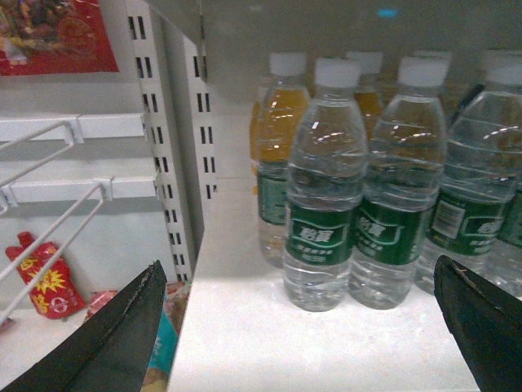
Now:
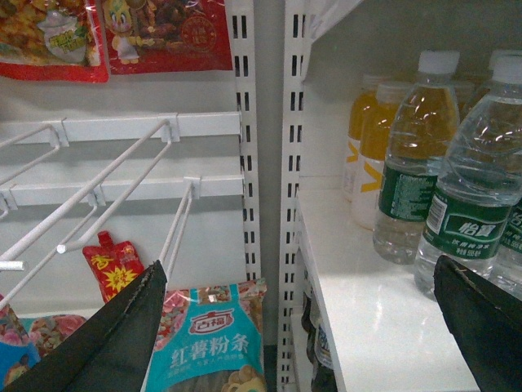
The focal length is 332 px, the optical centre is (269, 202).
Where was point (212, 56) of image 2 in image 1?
[95, 58]
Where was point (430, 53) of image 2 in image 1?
[275, 55]
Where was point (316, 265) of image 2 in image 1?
[197, 268]
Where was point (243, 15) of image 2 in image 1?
[139, 16]
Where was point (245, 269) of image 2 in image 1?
[175, 270]
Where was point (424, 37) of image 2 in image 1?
[324, 38]
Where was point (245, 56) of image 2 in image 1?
[146, 57]
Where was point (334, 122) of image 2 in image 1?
[244, 123]
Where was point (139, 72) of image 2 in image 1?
[29, 73]
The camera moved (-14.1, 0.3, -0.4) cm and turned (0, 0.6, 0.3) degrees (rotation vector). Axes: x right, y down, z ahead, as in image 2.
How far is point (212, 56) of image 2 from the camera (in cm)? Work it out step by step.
Same point in image 1: (95, 58)
Lens distortion: small
With the camera's turn undone = (95, 58) rotated by (0, -0.6, -0.3) degrees = (90, 58)
Disparity in x = 90 - 212 = -122 px
Pixels from centre = 90 - 269 = -179 px
Depth = (focal length * move right - pixels from centre * move ahead) / disparity = (332 * (-14.1) - (-179) * (-0.4)) / (-122) = (-4681.2 - 71.6) / (-122) = -4752.8 / (-122) = 39.0 cm
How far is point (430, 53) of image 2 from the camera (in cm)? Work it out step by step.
Same point in image 1: (275, 55)
Lens distortion: small
With the camera's turn undone = (275, 55) rotated by (0, -0.6, -0.3) degrees = (271, 55)
Disparity in x = 271 - 430 = -159 px
Pixels from centre = 271 - 269 = 2 px
Depth = (focal length * move right - pixels from centre * move ahead) / disparity = (332 * (-14.1) - 2 * (-0.4)) / (-159) = (-4681.2 - (-0.8)) / (-159) = -4680.4 / (-159) = 29.4 cm
